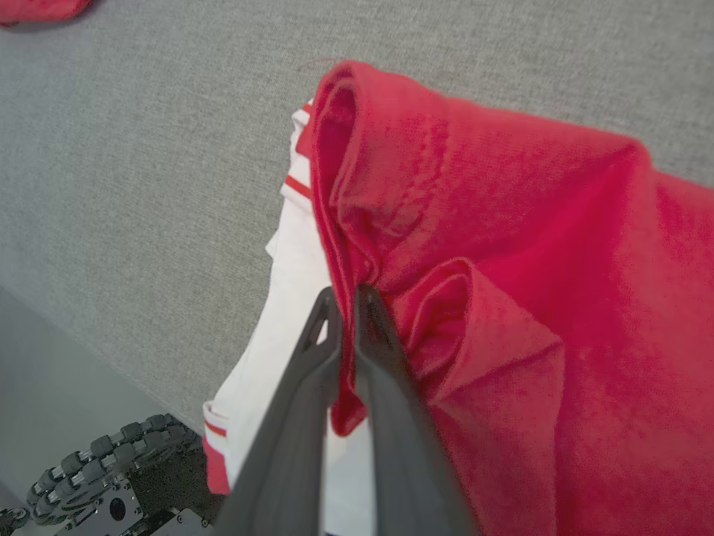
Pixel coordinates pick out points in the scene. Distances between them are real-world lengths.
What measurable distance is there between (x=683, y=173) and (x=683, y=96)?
26mm

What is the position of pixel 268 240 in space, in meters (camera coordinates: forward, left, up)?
(0.159, 0.039, 0.012)

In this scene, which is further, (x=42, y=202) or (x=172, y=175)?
(x=42, y=202)

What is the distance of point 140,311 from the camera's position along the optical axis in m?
0.184

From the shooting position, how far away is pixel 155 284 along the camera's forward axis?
180 mm

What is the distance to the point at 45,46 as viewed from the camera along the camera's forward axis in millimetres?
225

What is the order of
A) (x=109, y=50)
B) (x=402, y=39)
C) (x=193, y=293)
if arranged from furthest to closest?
(x=109, y=50), (x=193, y=293), (x=402, y=39)

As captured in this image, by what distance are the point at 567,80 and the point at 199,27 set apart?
17.5cm

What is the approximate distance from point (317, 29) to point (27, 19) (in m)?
0.218

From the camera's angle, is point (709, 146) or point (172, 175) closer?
point (709, 146)

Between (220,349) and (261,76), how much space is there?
0.128 metres

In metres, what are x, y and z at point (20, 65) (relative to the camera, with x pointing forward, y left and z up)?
(0.233, 0.236, 0.143)

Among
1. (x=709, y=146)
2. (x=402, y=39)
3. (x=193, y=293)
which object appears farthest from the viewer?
(x=193, y=293)

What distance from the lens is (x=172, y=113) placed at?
0.182m

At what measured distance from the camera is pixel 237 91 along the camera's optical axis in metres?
0.171

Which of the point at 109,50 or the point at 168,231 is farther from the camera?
the point at 109,50

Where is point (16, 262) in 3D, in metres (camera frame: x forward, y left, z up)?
(0.224, 0.226, 0.004)

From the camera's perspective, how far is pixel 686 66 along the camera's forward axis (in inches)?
4.77

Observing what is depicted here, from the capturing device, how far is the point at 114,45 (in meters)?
0.203

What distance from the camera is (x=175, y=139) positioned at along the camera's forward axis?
18.0 centimetres

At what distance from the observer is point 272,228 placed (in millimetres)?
159

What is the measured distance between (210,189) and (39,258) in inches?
5.54

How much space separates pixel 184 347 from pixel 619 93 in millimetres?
203
